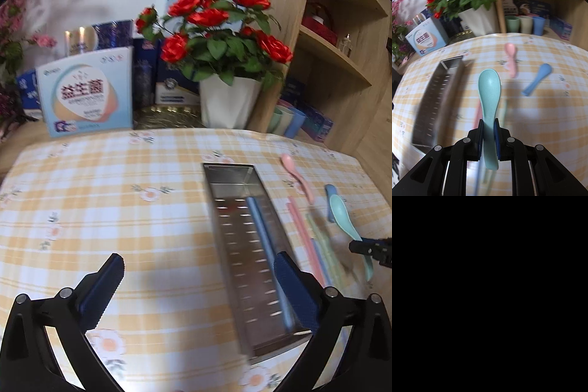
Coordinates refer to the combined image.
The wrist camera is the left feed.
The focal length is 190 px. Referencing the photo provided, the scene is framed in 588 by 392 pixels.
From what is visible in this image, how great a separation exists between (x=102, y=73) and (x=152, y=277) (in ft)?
1.53

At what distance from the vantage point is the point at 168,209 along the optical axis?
0.913 ft

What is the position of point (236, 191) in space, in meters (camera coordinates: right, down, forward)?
(0.071, -0.008, 0.325)

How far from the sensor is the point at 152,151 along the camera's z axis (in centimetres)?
37.3

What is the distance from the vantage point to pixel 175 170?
0.34m

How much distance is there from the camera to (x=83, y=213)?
24.9 cm

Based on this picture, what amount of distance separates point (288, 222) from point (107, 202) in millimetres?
303

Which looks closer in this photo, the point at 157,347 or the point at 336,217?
the point at 157,347

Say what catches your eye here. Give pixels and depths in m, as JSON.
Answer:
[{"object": "teal spoon", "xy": [346, 217], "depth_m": 0.215}, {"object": "pink spoon", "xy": [298, 175], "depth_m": 0.371}, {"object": "blue spoon", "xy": [331, 199], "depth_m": 0.229}, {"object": "long steel tray", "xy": [229, 229], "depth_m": 0.269}]

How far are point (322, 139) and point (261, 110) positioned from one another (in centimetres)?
42.4

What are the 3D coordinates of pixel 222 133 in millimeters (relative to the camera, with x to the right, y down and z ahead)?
(68, -159, 453)

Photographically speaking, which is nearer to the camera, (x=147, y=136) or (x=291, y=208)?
(x=291, y=208)

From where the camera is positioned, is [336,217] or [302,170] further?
[302,170]

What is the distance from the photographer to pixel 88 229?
0.761 ft

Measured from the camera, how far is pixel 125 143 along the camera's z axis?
0.38 meters

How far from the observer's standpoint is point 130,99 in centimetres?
42.8

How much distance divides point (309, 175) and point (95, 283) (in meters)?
0.49

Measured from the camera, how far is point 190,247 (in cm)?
24.1
